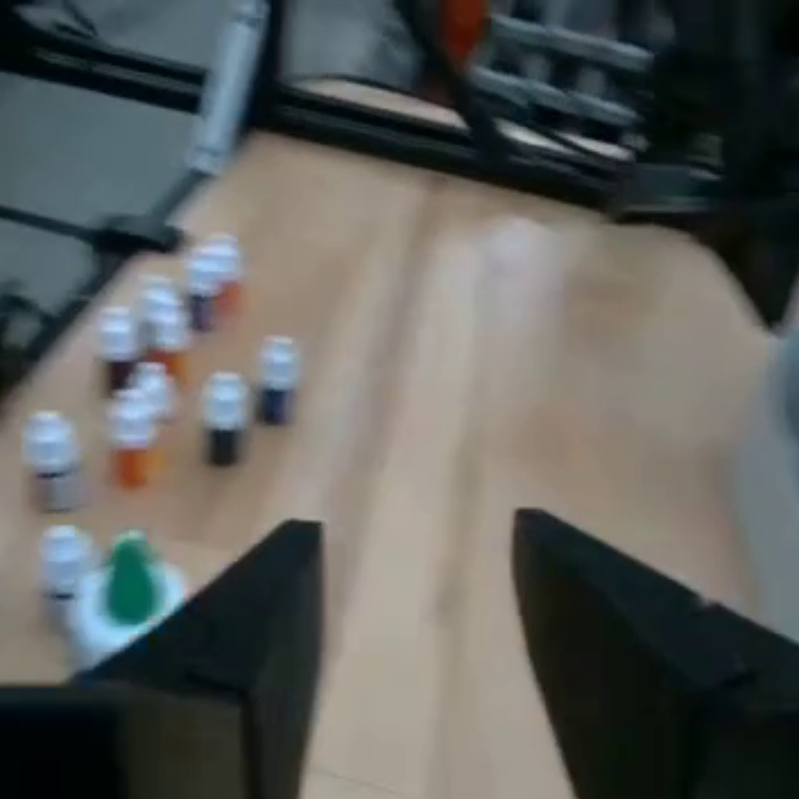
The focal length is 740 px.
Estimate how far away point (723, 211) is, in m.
0.418
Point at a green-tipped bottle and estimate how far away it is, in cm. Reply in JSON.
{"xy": [132, 591], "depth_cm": 17.4}
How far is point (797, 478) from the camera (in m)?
0.338
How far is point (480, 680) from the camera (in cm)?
28.8
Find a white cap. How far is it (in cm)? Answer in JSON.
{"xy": [222, 397], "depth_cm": 32.8}
